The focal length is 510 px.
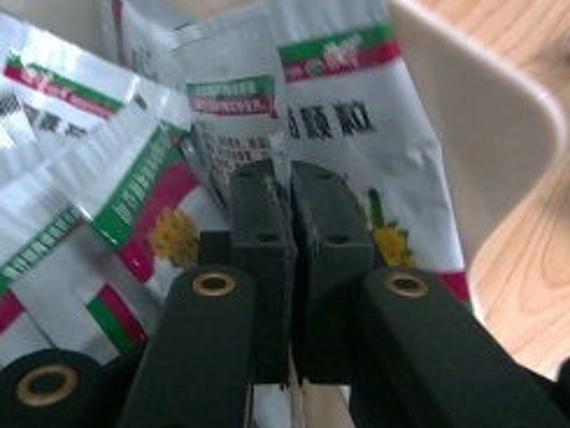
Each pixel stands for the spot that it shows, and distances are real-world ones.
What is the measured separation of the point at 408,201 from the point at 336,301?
0.097 ft

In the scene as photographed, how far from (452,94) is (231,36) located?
0.049 meters

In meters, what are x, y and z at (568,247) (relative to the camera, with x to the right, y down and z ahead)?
(0.104, 0.012, 0.197)

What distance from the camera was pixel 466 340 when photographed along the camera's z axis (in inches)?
2.50

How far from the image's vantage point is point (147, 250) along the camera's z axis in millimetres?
88

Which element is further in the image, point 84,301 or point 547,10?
point 547,10

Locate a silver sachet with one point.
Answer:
(322, 129)

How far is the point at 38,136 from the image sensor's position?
0.408 ft

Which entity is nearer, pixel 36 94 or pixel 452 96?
pixel 452 96

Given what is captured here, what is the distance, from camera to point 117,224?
0.280 feet

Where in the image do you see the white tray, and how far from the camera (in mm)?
[482, 108], 84 mm

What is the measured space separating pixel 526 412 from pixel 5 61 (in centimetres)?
14.8

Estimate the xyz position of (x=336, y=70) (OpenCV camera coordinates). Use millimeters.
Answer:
(9, -27, 95)

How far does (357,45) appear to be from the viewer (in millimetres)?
90

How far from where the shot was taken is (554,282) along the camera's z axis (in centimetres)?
19.0

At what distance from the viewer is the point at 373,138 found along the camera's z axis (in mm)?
98

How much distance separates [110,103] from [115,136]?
4.9 cm

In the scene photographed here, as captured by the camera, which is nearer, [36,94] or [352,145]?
[352,145]

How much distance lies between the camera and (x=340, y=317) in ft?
0.268
